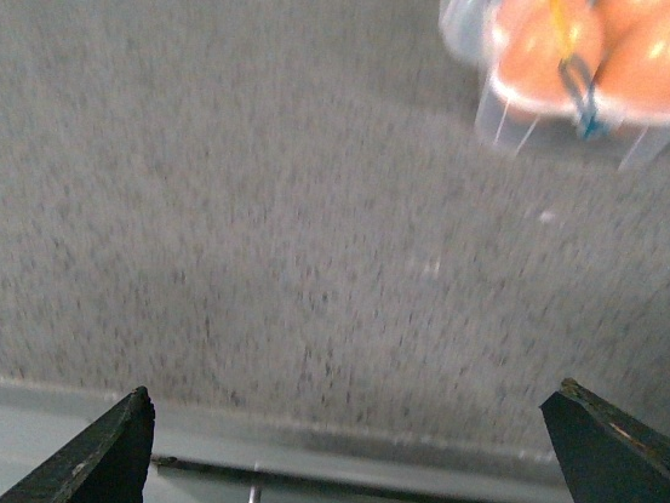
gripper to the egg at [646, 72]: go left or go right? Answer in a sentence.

I'd say right.

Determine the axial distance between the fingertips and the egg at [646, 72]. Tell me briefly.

Close to 15.0cm.

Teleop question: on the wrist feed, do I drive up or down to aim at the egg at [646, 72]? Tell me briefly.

Should be up.

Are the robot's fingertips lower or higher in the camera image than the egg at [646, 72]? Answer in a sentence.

In the camera image, the robot's fingertips appear lower than the egg at [646, 72].

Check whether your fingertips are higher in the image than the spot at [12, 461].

Yes.

